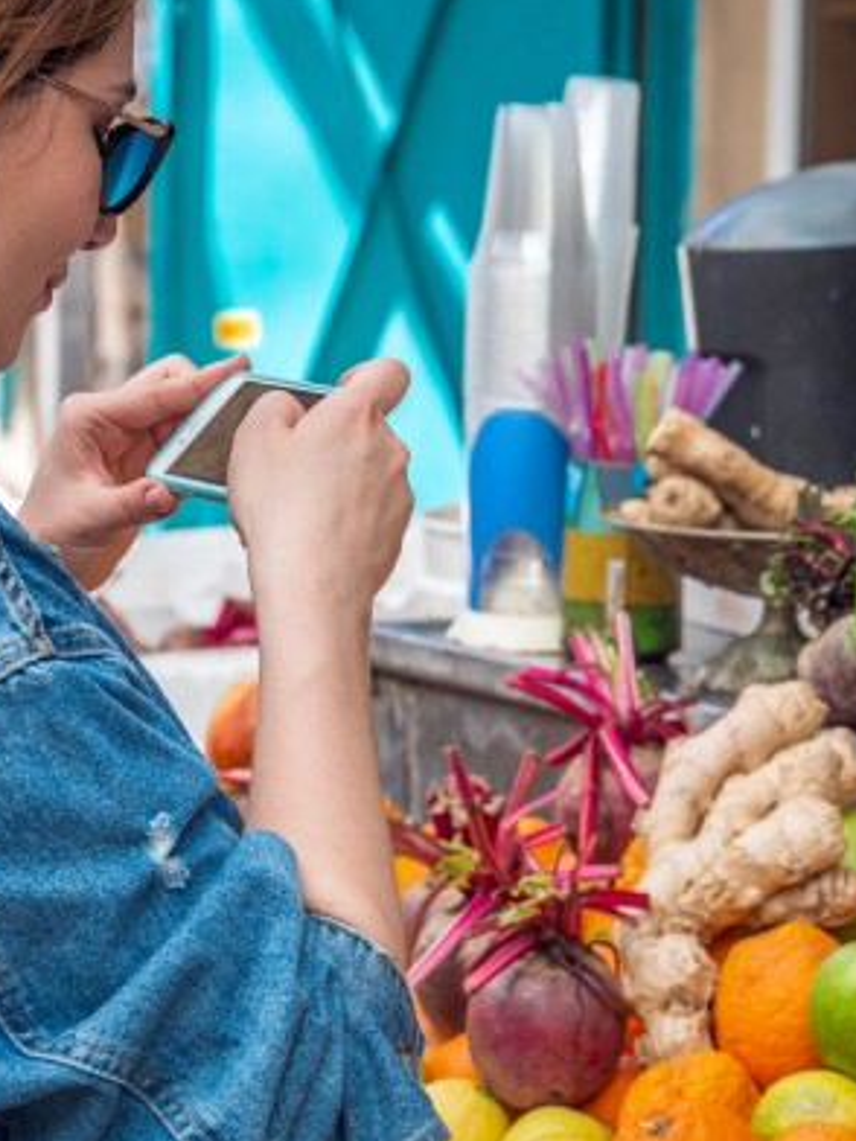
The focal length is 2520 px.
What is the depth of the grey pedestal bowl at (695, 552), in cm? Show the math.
Opposite edges: (608, 521), (784, 538)
Real span ≈ 22.3 cm
Apparent span = √((784 - 608)² + (538 - 521)²) = 177 px
Distance from the camera = focal length × real span / apparent span = 2520 × 22.3 / 177 = 317.5 cm
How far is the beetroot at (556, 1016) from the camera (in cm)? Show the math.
Opposite edges: (544, 943), (544, 1107)
Real span ≈ 16.1 cm
Apparent span = 1107 - 943 = 164 px
Distance from the camera = focal length × real span / apparent span = 2520 × 16.1 / 164 = 247.4 cm
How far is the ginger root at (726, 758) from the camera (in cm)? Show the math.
Opposite edges: (637, 830), (812, 688)
Real span ≈ 24.7 cm
Apparent span = √((812 - 637)² + (830 - 688)²) = 225 px
Distance from the camera = focal length × real span / apparent span = 2520 × 24.7 / 225 = 276.6 cm
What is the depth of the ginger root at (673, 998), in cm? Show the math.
Opposite edges: (649, 914), (650, 1064)
Real span ≈ 15.0 cm
Apparent span = √((650 - 649)² + (1064 - 914)²) = 150 px
Distance from the camera = focal length × real span / apparent span = 2520 × 15.0 / 150 = 252.0 cm
